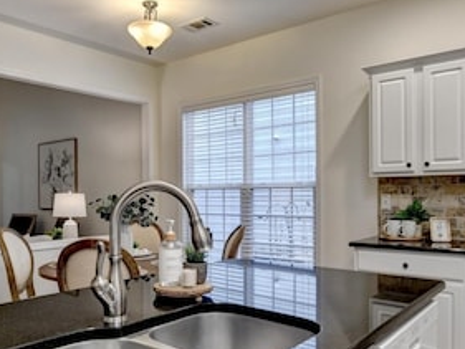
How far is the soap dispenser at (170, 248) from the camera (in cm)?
161.7
